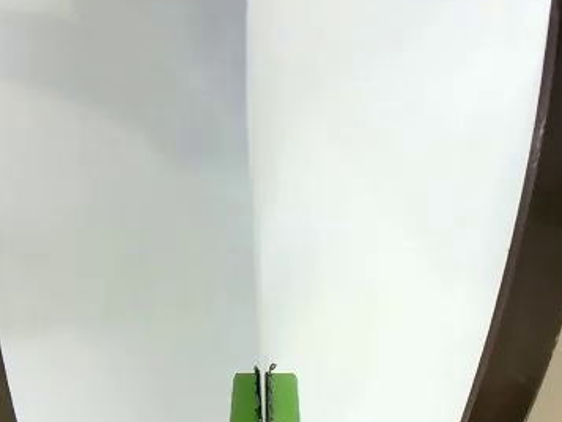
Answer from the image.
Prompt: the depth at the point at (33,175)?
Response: Maybe 6.8 inches.

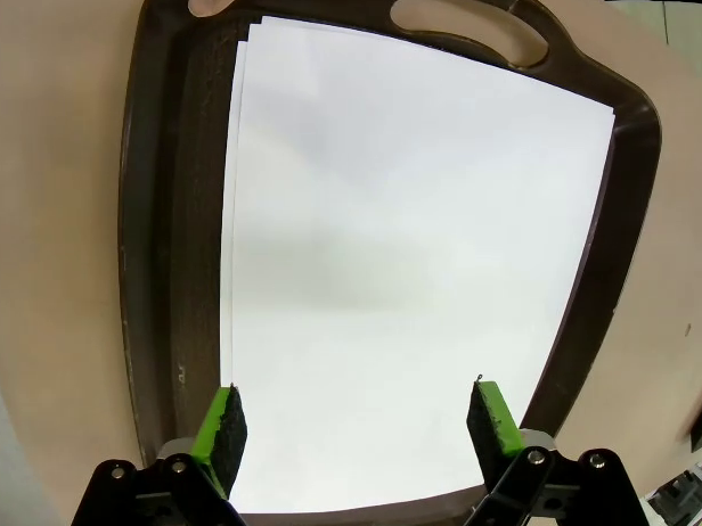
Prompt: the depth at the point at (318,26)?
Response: Maybe 6.5 inches.

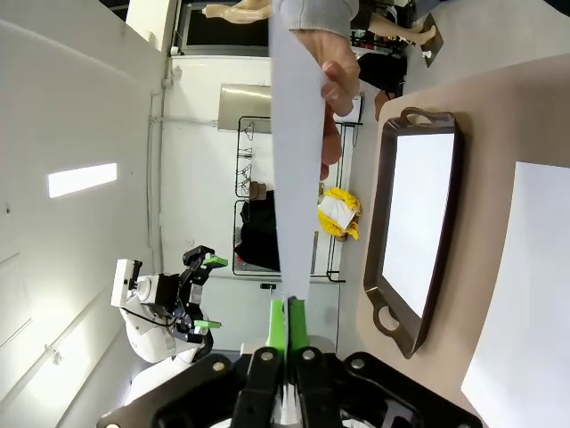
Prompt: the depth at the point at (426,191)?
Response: Maybe 17.9 inches.

